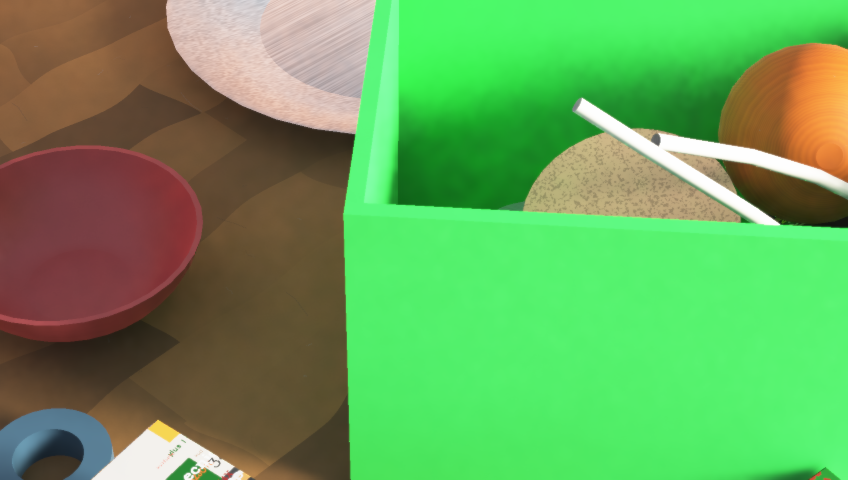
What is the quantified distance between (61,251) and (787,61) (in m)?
0.386

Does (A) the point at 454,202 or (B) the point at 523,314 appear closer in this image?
(B) the point at 523,314

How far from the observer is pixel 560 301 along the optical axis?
614 millimetres

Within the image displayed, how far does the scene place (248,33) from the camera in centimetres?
95.7

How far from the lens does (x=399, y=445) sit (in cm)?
68.1

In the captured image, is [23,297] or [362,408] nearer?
[362,408]

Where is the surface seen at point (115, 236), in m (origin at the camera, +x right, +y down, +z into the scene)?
(-0.165, -0.002, 0.819)

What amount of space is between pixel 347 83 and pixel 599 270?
360mm

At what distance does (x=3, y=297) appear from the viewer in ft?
2.568

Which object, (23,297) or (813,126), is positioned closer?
(813,126)

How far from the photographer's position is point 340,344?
0.772 meters

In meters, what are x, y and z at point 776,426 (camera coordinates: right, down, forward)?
(0.151, 0.080, 0.657)

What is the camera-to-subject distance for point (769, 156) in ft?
2.151

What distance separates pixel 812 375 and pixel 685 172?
3.95 inches

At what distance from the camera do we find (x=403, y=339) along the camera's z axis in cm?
63.4

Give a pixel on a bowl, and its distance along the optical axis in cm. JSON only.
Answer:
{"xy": [90, 240], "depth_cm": 81.8}

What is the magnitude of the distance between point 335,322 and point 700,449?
20.7 centimetres

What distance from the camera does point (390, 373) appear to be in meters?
0.649
